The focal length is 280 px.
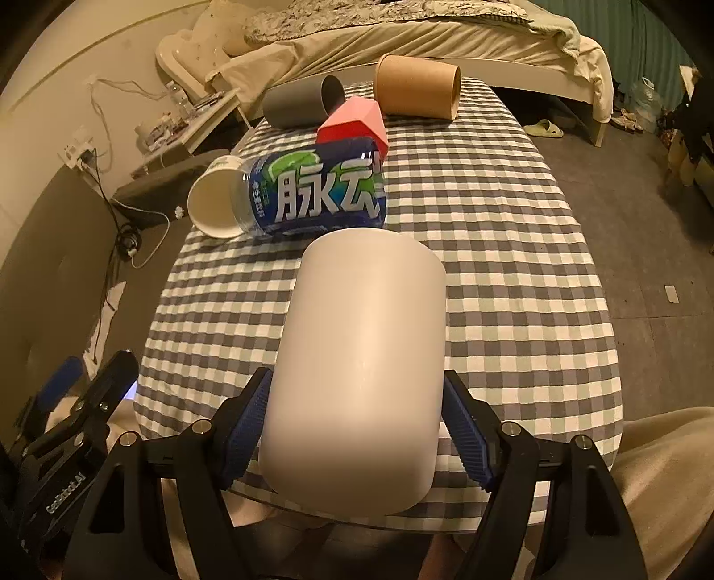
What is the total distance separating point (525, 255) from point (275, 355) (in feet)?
0.611

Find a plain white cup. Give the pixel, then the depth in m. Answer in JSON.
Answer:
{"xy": [357, 357], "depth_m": 0.086}

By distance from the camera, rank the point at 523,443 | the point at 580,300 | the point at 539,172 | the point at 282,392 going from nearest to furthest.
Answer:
the point at 523,443 < the point at 282,392 < the point at 580,300 < the point at 539,172

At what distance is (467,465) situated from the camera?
73mm

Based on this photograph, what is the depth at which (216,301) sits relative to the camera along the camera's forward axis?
0.212 metres

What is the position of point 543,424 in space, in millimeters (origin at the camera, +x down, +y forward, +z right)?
(70, 115, 104)

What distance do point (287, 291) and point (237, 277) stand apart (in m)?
0.056

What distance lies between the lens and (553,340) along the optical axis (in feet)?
0.443

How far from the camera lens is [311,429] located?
0.259 ft

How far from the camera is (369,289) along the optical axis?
9.5cm

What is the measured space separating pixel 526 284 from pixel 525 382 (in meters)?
0.064

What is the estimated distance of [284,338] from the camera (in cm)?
10.3

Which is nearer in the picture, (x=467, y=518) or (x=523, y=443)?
(x=523, y=443)

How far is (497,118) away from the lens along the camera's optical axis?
25.0 centimetres

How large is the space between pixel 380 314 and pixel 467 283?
10.0 centimetres

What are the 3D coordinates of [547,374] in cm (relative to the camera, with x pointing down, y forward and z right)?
(4.4, 12.8, 11.0)

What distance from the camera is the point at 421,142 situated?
0.249 meters

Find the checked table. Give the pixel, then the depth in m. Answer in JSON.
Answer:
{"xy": [513, 277], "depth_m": 0.161}

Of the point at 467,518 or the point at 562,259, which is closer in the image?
the point at 467,518
